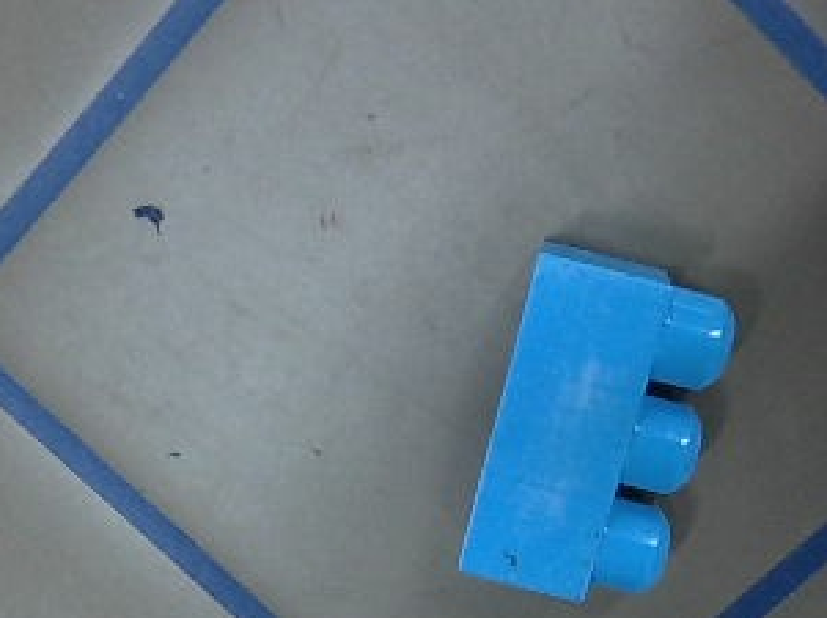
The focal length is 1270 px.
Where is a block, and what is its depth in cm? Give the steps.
Location: (592, 438)
Endpoints: (558, 597), (643, 268)
Size in the image = sqrt((643 - 558)**2 + (597 - 268)**2) = 340 px
Real size ~ 9.6 cm
Depth = focal length * real size / size in the image = 1270 * 9.6 / 340 = 35.9 cm
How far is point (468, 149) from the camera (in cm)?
36.2
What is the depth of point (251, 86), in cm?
36.2
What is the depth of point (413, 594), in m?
0.40
